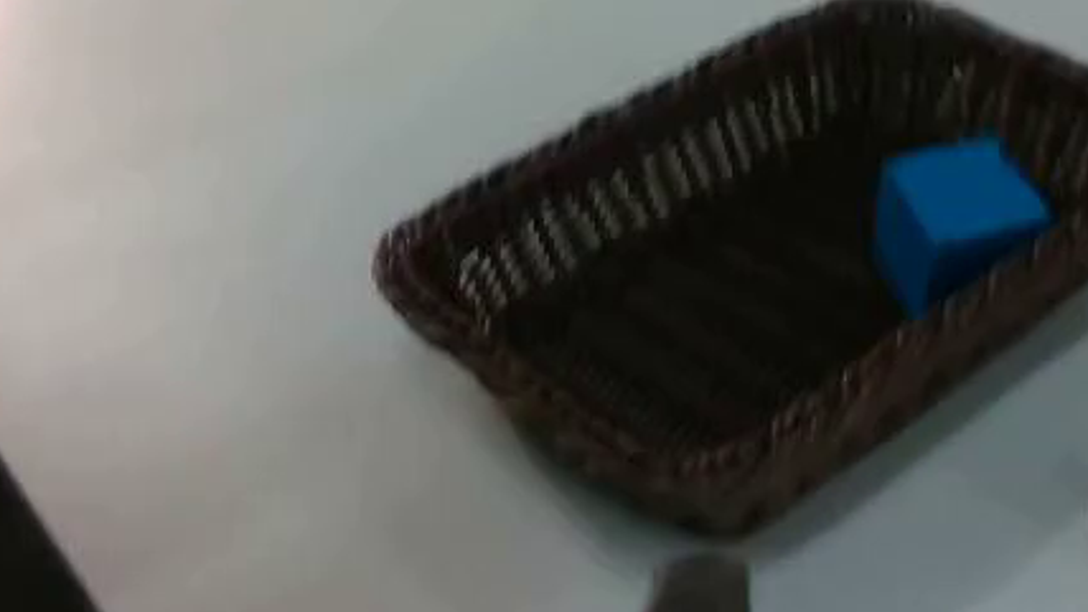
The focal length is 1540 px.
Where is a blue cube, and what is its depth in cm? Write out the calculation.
Location: (959, 219)
Endpoints: (875, 258), (1016, 163)
Apparent span = sqrt((1016 - 875)**2 + (258 - 163)**2) = 170 px
Actual span ~ 6.8 cm
Depth = focal length * actual span / apparent span = 1540 * 6.8 / 170 = 61.6 cm
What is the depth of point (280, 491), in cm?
57.0
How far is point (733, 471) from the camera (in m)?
0.481
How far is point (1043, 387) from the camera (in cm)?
60.1
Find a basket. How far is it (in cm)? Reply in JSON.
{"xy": [644, 481], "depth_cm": 48.6}
